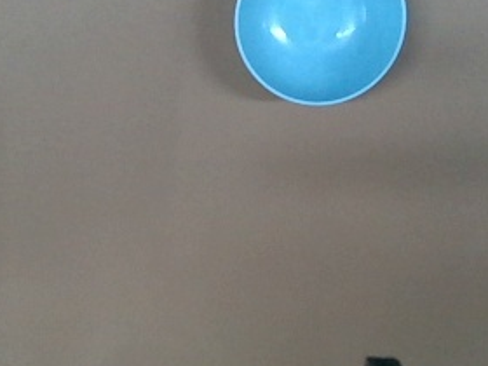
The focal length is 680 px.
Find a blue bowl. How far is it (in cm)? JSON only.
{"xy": [319, 21], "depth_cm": 57.4}
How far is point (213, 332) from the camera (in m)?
0.66
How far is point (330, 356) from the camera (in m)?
0.67
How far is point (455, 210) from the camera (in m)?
0.63
